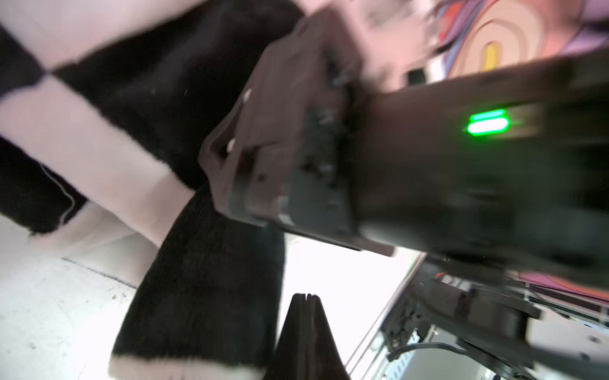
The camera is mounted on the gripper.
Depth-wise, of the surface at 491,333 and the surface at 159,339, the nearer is the surface at 159,339.
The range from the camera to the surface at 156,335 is 8.1 cm.
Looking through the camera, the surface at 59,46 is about 10.8 cm away.
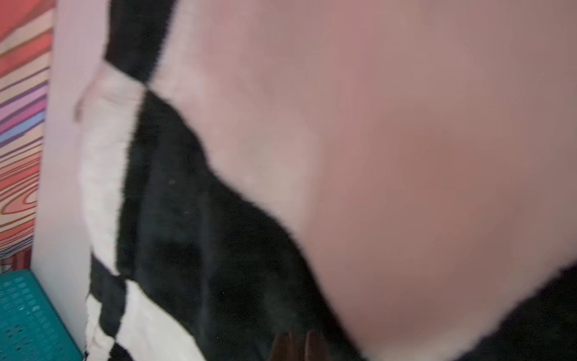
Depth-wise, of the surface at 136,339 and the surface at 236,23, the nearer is the surface at 236,23.
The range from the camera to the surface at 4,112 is 31.1 cm.
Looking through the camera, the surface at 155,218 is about 16.0 cm away.
